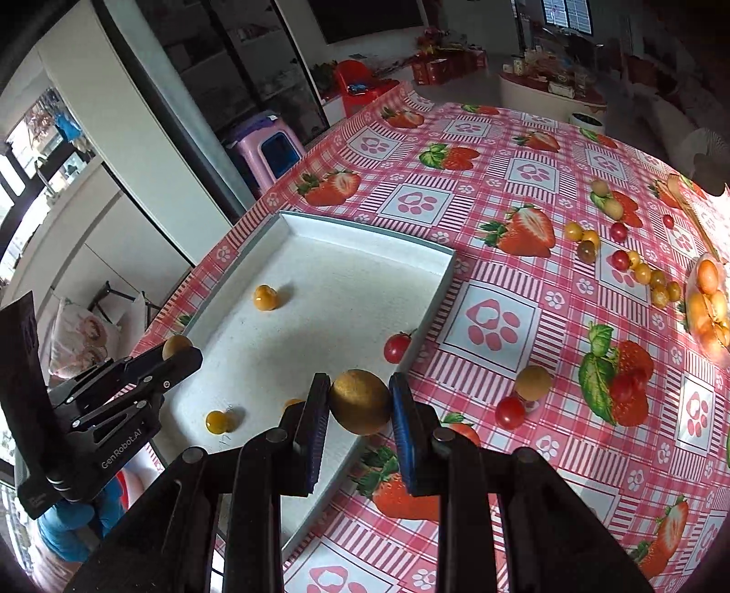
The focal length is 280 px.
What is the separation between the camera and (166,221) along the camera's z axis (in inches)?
39.34

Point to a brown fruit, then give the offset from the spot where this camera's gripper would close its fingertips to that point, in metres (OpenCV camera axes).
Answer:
(533, 383), offset (0.118, 0.012, 0.030)

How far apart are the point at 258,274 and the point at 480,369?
0.25m

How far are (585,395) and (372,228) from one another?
237 mm

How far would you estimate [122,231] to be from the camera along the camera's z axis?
0.89 metres

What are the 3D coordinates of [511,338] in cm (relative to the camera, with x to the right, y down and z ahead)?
(12.3, 2.1, 20.0)

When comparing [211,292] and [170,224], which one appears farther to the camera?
[170,224]

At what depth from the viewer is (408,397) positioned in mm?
96

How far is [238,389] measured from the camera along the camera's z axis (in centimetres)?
23.7

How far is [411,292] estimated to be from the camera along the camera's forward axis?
24.4cm

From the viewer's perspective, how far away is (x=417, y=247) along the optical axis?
0.24 metres

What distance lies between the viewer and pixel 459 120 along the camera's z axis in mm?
414

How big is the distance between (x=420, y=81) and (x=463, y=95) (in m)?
0.65

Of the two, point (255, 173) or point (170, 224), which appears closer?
point (170, 224)

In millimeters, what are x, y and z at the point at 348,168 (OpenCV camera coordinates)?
(-14, -216, 383)

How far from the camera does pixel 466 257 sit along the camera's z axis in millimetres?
253

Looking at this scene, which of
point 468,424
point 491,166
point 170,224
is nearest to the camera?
point 468,424

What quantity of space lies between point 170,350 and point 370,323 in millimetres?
164
